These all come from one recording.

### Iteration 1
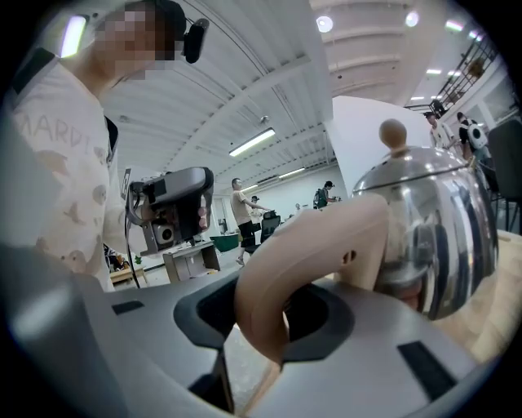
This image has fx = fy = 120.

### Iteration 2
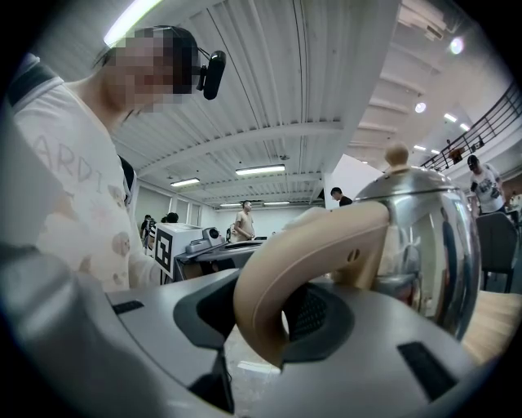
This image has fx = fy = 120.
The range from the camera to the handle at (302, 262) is 0.07 metres.
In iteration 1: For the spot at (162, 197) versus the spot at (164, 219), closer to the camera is the spot at (162, 197).
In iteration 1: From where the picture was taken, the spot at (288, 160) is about 4.48 metres away.
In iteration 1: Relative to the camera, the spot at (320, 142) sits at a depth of 3.52 metres.
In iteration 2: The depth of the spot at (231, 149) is 2.47 metres.
